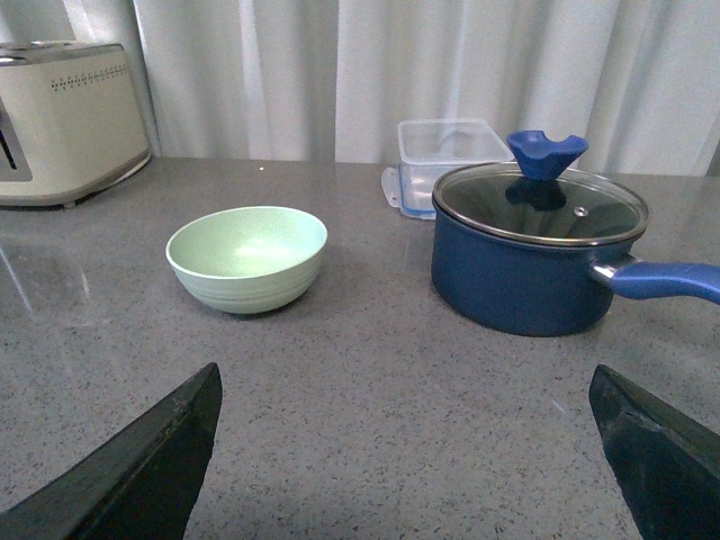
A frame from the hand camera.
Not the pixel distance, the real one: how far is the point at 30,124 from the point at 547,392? 60.9 centimeters
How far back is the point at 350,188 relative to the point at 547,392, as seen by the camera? 33.7 centimeters
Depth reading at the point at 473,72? 65.3 centimeters
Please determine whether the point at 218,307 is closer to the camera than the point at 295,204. Yes
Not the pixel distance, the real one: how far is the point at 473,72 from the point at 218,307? 52.0 centimeters
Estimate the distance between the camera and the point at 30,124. 51.6 centimeters
